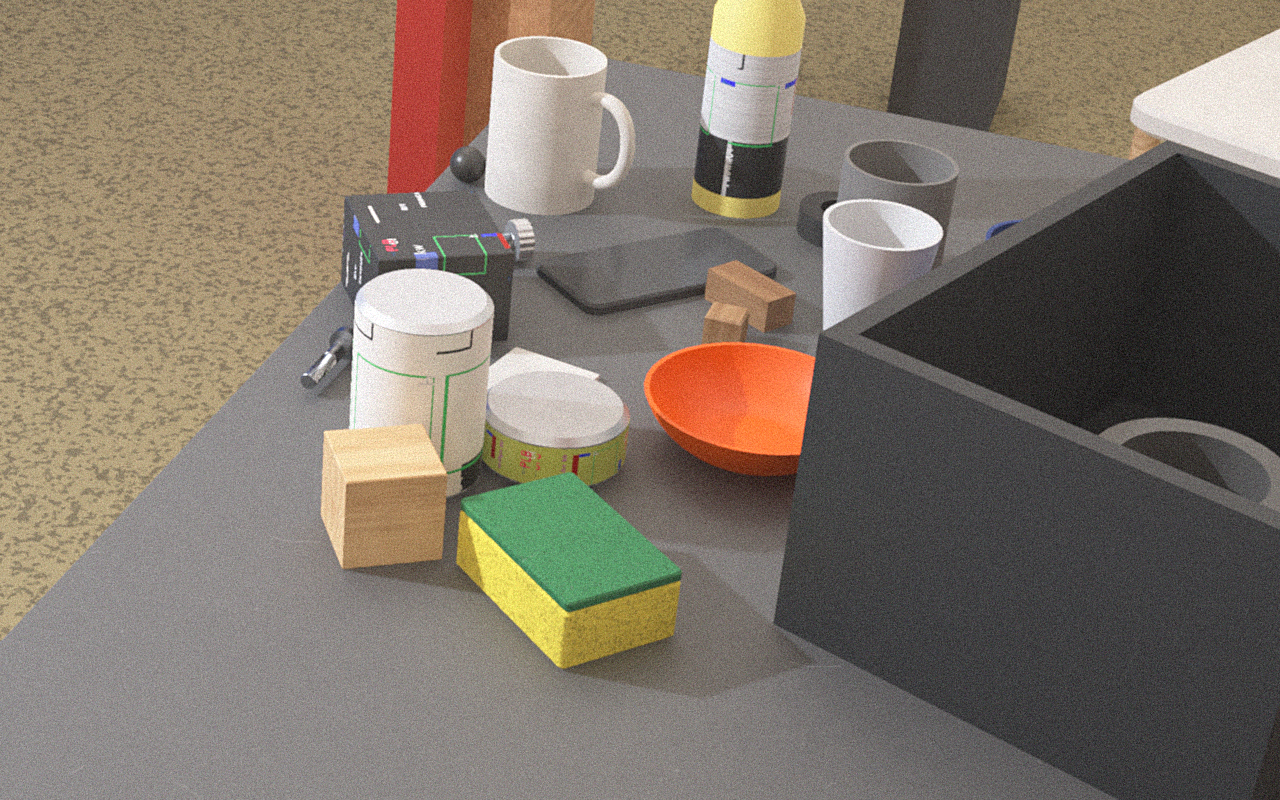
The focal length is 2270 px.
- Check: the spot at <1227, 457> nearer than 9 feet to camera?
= Yes
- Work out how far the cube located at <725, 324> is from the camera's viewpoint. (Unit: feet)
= 4.7
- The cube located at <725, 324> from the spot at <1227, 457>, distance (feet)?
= 1.2
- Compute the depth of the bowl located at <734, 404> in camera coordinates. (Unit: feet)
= 4.5
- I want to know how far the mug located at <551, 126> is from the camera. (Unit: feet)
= 5.1
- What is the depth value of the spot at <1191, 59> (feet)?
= 13.0
